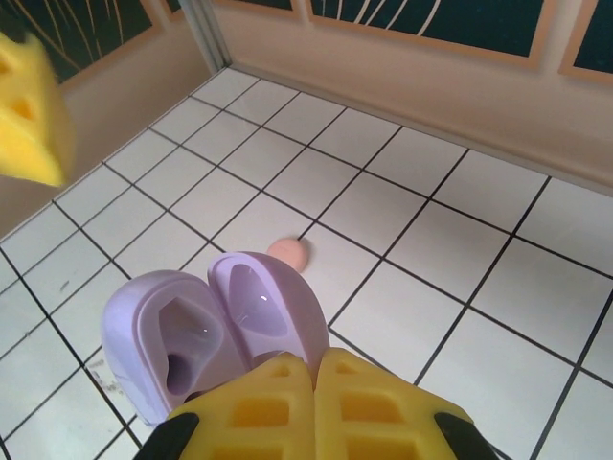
sensor-to-disc located at x=288, y=252 distance (millimetres) = 434
the lilac charging case located at x=211, y=326 z distance from camera (millimetres) = 89
the point at x=88, y=27–the lilac charging case located at x=211, y=326 distance (millimetres) = 710
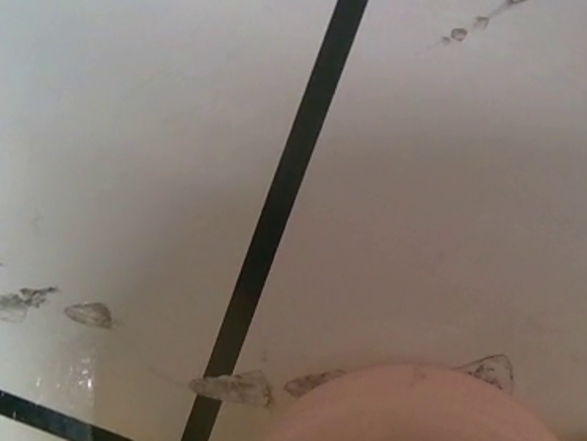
sensor-to-point at x=285, y=364 distance (millimetres) = 91
the point at x=136, y=0 z distance from camera (millimetres) = 87
the point at x=8, y=433–the point at x=136, y=0 distance (millimetres) = 67
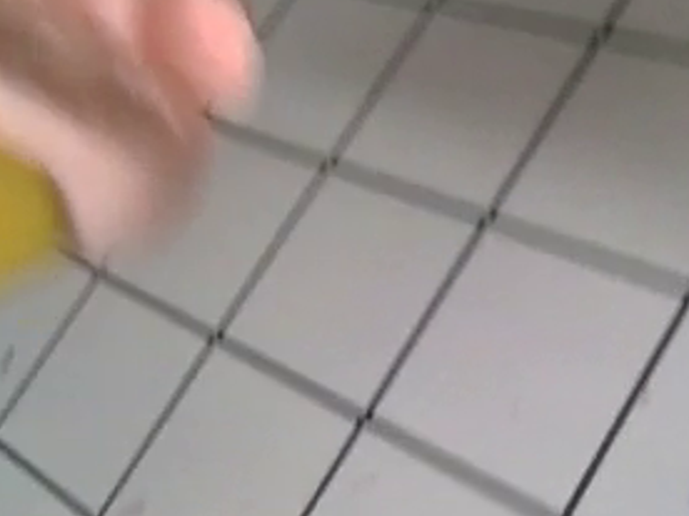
sensor-to-point at x=318, y=320 distance (millimetres) = 444
the point at x=111, y=230 z distance from camera (millimetres) = 156
the point at x=385, y=90–the point at x=218, y=215 distance (millimetres) = 105
